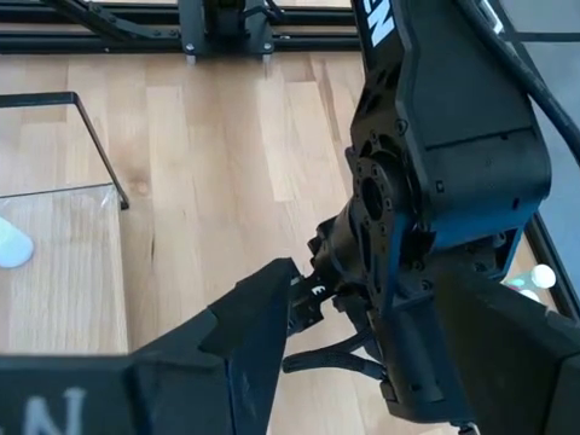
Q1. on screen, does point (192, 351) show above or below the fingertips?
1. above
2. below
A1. 2.

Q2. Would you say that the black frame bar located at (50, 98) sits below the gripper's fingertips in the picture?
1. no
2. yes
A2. 1.

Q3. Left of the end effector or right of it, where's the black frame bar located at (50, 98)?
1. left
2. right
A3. 1.

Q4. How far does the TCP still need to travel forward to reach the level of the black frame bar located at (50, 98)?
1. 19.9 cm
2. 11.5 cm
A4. 1.

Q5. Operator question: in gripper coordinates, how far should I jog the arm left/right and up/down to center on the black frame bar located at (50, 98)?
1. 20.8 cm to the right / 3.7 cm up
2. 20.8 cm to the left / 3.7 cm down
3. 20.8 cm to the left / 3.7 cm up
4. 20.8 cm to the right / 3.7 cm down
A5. 3.

